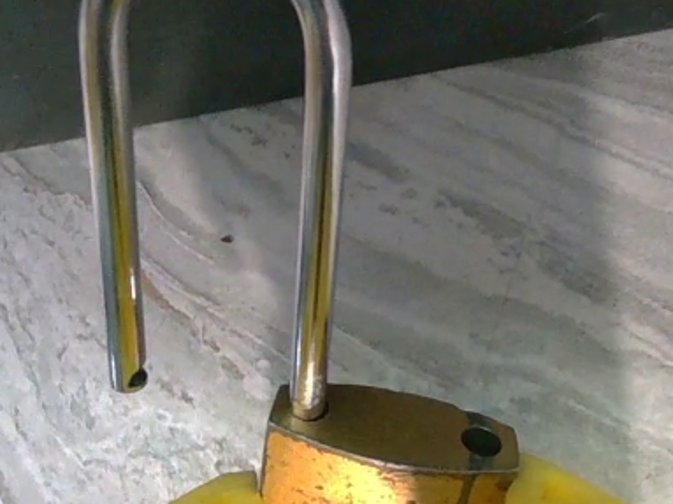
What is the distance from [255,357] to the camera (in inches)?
4.56

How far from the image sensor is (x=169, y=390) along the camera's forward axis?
124mm

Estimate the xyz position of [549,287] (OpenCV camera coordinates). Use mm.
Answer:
(30, 5, 94)

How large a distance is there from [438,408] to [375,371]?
0.072 feet

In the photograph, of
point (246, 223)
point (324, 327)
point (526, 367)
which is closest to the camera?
point (324, 327)

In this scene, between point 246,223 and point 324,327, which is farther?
point 246,223

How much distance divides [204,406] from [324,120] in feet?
0.238

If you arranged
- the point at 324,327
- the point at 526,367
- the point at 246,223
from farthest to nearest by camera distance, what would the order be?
the point at 246,223 > the point at 526,367 > the point at 324,327

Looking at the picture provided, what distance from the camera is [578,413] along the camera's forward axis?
0.297ft

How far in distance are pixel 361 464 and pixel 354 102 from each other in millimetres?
59

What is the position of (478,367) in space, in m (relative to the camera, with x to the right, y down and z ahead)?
(0.020, 0.017, 0.098)

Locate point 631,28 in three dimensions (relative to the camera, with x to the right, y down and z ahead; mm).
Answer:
(40, -30, 90)

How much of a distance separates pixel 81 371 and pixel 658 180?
0.353 feet

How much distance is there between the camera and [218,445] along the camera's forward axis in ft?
0.386

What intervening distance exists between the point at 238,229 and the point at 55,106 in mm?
37

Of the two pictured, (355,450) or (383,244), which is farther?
(383,244)

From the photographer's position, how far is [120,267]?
0.072 meters

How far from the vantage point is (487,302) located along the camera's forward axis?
0.321 feet

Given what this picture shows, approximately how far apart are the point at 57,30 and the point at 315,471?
2.52 inches

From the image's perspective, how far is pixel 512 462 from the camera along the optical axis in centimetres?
7.8

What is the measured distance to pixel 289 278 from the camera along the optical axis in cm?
11.4

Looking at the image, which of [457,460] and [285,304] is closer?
[457,460]

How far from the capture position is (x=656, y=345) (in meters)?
0.087
